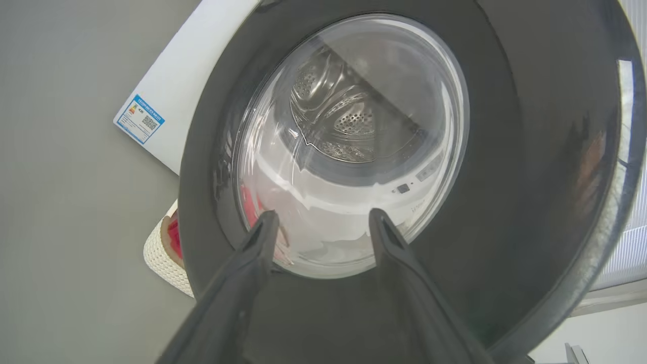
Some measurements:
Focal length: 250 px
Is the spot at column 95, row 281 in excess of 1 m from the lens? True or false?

false

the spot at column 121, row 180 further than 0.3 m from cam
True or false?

true

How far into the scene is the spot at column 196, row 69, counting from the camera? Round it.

~0.45 m

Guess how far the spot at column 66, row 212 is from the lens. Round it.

~0.44 m

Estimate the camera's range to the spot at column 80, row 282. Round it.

~0.42 m

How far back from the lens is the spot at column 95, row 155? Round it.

~0.51 m

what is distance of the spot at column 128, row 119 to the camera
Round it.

~0.54 m

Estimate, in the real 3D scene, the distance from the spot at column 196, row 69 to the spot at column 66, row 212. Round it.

~0.36 m

